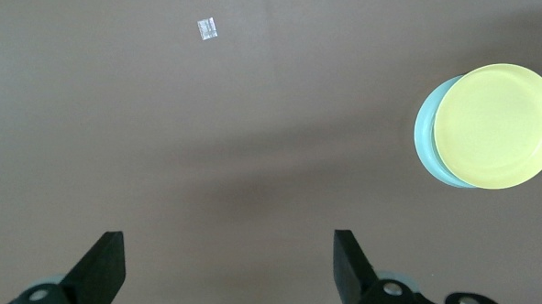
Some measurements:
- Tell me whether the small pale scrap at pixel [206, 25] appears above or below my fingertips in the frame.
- Above.
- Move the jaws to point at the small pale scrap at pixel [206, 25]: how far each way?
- 0.057m left; 0.148m up.
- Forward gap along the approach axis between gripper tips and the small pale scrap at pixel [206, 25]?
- 0.382m.
